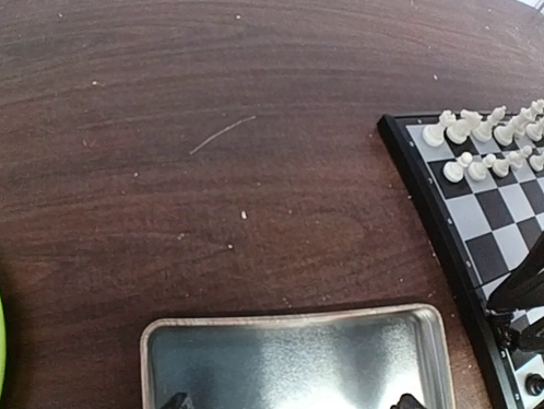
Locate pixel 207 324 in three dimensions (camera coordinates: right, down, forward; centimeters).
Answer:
(-3.2, 5.9, 17.3)

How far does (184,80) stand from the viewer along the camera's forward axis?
0.852 feet

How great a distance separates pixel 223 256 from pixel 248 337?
4.7cm

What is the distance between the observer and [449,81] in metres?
0.335

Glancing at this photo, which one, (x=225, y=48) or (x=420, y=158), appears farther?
(x=225, y=48)

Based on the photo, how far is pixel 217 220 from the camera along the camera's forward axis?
0.214 m

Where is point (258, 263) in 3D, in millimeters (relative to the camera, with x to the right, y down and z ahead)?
(-8, 33, 206)

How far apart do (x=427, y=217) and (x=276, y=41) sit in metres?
0.195

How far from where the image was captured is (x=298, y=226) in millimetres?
222

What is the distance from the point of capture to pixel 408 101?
0.301 m

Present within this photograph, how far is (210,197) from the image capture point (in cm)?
21.9

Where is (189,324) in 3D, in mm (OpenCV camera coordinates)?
(-41, 58, 170)

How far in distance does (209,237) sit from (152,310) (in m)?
0.052

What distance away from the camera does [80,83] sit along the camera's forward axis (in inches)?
9.49

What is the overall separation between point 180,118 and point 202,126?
0.65 inches

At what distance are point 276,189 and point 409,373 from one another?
0.138m

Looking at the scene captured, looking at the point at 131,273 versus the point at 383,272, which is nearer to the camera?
the point at 131,273

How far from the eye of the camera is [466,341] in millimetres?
207

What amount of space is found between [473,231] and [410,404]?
0.609ft

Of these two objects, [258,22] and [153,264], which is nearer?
[153,264]

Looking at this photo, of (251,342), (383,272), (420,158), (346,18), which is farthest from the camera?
(346,18)

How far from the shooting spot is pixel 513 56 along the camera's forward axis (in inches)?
16.38

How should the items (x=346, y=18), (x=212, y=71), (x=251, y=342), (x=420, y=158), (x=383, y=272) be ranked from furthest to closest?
(x=346, y=18), (x=212, y=71), (x=420, y=158), (x=383, y=272), (x=251, y=342)
